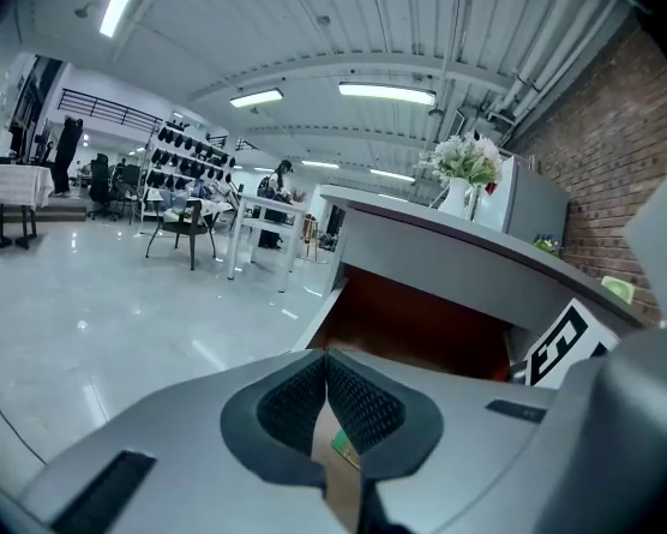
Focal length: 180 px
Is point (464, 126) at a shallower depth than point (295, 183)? yep
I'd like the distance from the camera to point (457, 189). 1.5 feet
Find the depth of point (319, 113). 9.6 feet
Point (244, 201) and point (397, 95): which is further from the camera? point (397, 95)
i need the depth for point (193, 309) 3.3 feet
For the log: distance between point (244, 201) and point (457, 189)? 4.8 feet
